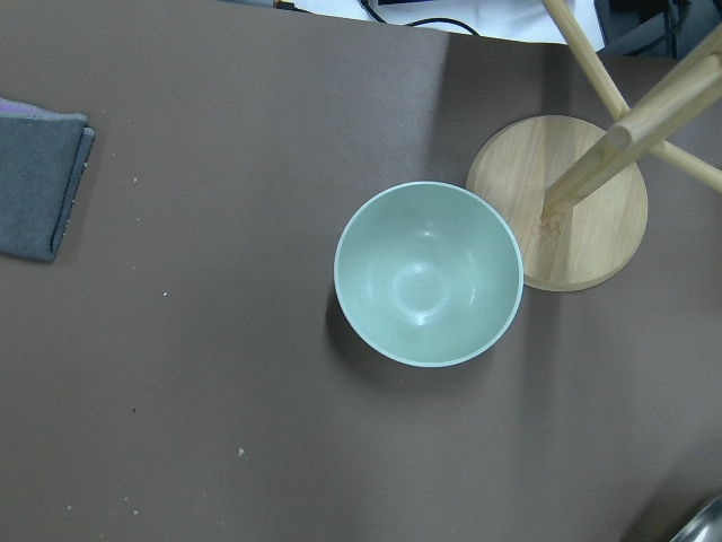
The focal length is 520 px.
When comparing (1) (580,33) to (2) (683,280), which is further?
(2) (683,280)

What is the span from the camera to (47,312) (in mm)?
417

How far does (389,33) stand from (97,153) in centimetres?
27.5

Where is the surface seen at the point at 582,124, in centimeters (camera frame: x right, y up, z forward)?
(18.7, 12.2, 44.2)

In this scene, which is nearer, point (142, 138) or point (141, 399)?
point (141, 399)

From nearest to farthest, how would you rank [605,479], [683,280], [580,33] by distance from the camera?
[580,33] < [605,479] < [683,280]

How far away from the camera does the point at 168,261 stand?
42.6 cm

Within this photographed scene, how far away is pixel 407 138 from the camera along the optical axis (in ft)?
1.471

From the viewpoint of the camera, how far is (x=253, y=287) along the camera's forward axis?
422 millimetres

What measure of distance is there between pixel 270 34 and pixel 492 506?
17.10 inches

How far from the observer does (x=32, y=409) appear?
402 mm

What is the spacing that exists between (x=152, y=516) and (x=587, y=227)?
15.90 inches

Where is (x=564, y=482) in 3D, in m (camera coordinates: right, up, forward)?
(0.153, -0.162, 0.395)

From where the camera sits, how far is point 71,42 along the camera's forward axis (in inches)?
18.25

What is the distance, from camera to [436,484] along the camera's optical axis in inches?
15.50

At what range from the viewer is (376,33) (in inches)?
18.41

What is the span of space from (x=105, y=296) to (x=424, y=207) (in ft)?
0.867

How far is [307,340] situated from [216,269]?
0.095 metres

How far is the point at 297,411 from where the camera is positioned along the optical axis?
0.403 meters

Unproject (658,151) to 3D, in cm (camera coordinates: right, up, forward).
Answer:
(16.9, 6.7, 29.8)

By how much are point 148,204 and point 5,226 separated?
0.370 ft

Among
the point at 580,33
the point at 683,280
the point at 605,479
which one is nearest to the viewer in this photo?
the point at 580,33
